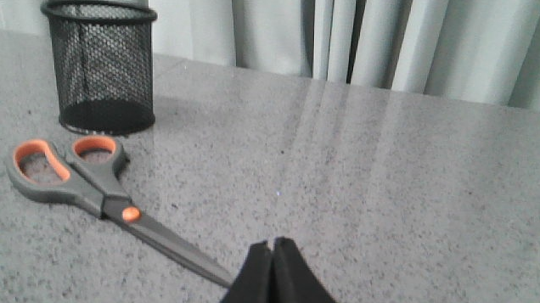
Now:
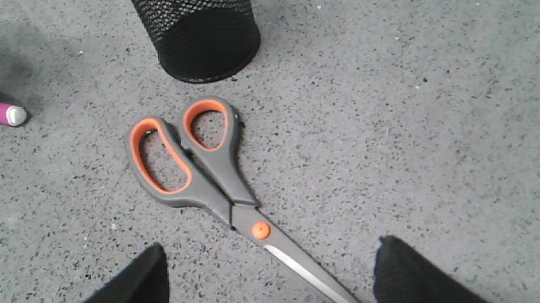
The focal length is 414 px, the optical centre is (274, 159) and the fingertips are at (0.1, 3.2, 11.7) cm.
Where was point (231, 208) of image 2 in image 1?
[104, 199]
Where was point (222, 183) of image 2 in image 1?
[100, 184]
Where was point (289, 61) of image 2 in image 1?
[177, 133]
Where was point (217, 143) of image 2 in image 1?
[101, 162]
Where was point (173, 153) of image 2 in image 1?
[55, 162]
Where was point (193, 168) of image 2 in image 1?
[72, 171]
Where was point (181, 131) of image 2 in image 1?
[68, 151]
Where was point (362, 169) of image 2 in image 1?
[230, 191]
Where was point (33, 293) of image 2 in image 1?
out of view
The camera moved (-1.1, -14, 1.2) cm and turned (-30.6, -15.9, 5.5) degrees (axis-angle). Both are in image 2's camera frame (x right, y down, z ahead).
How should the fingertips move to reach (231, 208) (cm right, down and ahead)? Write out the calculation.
Same point in image 1: (104, 199)
Lens distortion: small
Corrected for the turn = (104, 199) rotated by (30.6, 15.9, -5.5) degrees = (215, -19)
Shift in y = -19 − 208 = -227 px
Pixels from centre = -19 − 159 = -178 px
Depth = (focal length × move down − pixels from centre × move ahead) / shift = (414 × (-14) − (-178) × 1.2) / (-227) = (-5796 − (-213.6)) / (-227) = -5582.4 / (-227) = 24.6 cm
Right of the camera = (x − centre x) × depth / focal length = (231 − 274) × 24.6 / 414 = -2.6 cm
Down from the camera = (y − centre y) × depth / focal length = (208 − 159) × 24.6 / 414 = 2.9 cm
Offset = (right, down, depth) − fingertips = (-2.6, 2.9, 24.6) − (0.1, 3.2, 11.7) = (-2.7, -0.3, 12.9) cm
Between the fingers? no
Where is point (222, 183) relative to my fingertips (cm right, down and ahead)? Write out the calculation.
Same point in image 1: (100, 184)
Lens distortion: small
Corrected for the turn = (100, 184) rotated by (30.6, 15.9, -5.5) degrees = (207, -34)
Shift in y = -34 − 183 = -217 px
Pixels from centre = -34 − 159 = -193 px
Depth = (focal length × move down − pixels from centre × move ahead) / shift = (414 × (-14) − (-193) × 1.2) / (-217) = (-5796 − (-231.6)) / (-217) = -5564.4 / (-217) = 25.6 cm
Right of the camera = (x − centre x) × depth / focal length = (222 − 274) × 25.6 / 414 = -3.2 cm
Down from the camera = (y − centre y) × depth / focal length = (183 − 159) × 25.6 / 414 = 1.5 cm
Offset = (right, down, depth) − fingertips = (-3.2, 1.5, 25.6) − (0.1, 3.2, 11.7) = (-3.3, -1.7, 13.9) cm
Between the fingers? no
